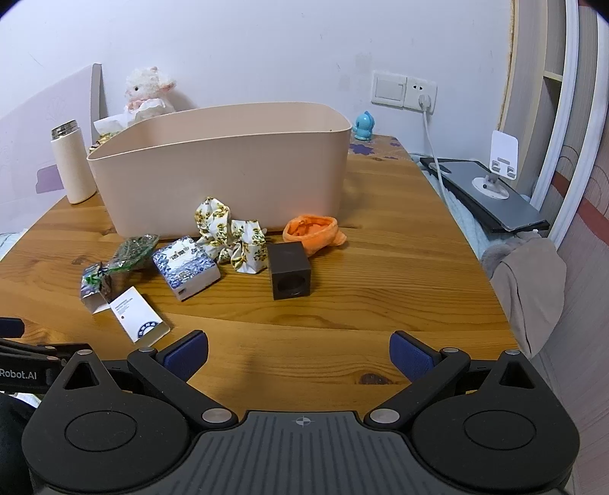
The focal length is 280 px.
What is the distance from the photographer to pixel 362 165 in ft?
1.602

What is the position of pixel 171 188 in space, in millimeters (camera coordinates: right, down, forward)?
(-128, -77, 249)

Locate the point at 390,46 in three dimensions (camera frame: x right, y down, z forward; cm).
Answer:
(21.2, -53.8, 51.4)

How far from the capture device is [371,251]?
0.297 m

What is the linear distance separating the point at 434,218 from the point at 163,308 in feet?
1.132

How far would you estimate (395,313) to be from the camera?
0.234 m

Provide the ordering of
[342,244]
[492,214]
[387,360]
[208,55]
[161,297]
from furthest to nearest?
[208,55] → [492,214] → [342,244] → [161,297] → [387,360]

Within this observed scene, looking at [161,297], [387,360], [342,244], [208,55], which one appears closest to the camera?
[387,360]

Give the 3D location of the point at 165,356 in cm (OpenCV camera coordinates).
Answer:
(-4.9, 3.2, 9.0)

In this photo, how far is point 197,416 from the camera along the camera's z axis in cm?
5.7

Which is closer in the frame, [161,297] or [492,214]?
[161,297]

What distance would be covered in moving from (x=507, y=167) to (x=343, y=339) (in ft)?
1.741

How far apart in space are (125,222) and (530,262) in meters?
0.630

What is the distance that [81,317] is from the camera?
21.6 cm

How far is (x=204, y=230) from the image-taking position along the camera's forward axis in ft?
0.859

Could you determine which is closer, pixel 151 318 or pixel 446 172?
pixel 151 318

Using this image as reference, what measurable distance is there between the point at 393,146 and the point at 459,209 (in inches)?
8.44

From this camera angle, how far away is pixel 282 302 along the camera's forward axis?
24.2cm

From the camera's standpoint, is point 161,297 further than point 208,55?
No

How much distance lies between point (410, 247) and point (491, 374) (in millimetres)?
252

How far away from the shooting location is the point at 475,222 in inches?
19.44

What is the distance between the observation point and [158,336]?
20.6cm

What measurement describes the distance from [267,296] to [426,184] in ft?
1.157
